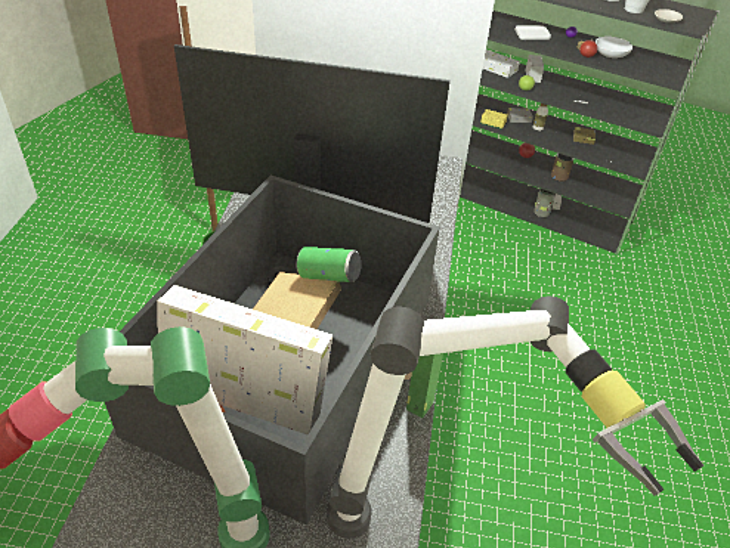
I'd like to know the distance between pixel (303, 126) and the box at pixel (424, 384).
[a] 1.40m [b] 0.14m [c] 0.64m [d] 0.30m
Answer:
[c]
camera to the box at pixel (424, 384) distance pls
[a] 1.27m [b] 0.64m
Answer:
[a]
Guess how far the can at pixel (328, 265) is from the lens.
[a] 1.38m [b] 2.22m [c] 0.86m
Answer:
[a]
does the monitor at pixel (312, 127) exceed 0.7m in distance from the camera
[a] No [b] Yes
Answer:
[b]
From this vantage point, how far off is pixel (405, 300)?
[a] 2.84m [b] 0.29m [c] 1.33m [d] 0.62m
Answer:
[c]
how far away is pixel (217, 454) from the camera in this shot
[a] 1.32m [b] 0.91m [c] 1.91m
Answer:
[b]
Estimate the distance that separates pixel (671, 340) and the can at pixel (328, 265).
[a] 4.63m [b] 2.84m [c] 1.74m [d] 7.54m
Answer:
[c]
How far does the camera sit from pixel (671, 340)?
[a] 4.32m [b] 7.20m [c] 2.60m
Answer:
[c]
